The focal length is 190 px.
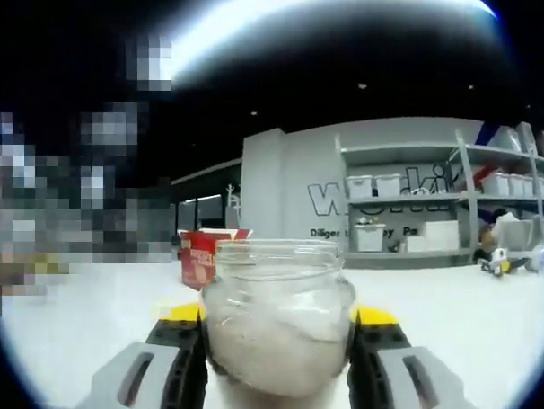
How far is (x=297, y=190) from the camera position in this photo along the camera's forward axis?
281.7 centimetres

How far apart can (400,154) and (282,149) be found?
69.06 inches

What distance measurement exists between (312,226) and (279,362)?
2651 mm

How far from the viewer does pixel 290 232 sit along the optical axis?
9.173ft

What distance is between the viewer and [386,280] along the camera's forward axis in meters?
0.54

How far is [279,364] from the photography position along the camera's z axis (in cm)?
5.8

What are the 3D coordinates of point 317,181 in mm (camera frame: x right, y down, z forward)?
(651, -341, 2675)

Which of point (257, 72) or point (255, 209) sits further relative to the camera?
point (255, 209)

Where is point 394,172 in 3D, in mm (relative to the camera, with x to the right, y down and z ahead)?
(1594, -451, 2088)

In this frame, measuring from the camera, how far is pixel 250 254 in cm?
8.1

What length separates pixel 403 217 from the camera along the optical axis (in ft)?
6.49

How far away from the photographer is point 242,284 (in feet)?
0.25

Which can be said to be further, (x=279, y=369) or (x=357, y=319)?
(x=357, y=319)

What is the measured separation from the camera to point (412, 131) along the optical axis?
198.8 cm

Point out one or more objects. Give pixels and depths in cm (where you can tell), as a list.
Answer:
- red box (199, 254): 49.0 cm
- clear glass jar (277, 312)

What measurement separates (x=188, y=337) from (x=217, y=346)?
0.01 meters

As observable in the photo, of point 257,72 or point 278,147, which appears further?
point 278,147

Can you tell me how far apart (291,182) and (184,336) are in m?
2.87
